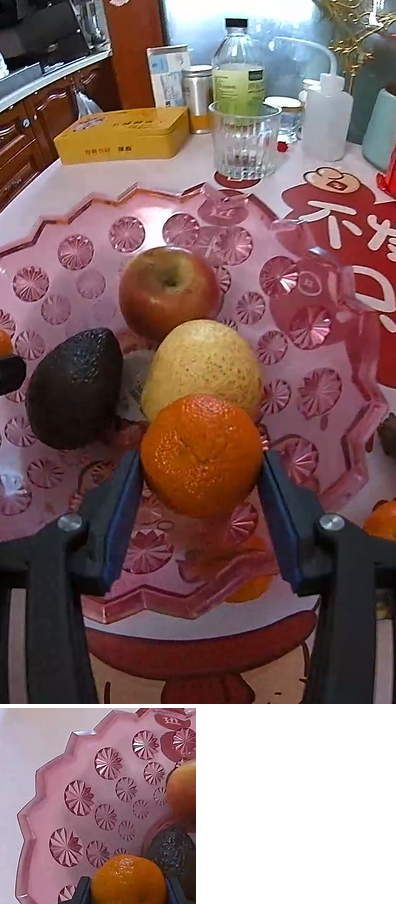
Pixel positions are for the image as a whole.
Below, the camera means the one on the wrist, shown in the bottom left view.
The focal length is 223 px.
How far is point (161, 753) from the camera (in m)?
0.212
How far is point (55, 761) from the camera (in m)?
0.164
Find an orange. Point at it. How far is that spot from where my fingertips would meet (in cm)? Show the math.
Where the fingertips would meet: at (124, 885), depth: about 13.1 cm
Orange: at (127, 892), depth: about 9.8 cm
Forward = object depth - fingertip depth = 9.8 - 13.1 = -3.3 cm
Right of the fingertips: about 0.1 cm
Down from the fingertips: about -0.5 cm
Distance = sqrt(forward^2 + right^2 + down^2) = sqrt((-3.3)^2 + 0.1^2 + (-0.5)^2) = 3.3 cm
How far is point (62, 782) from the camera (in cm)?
16.7
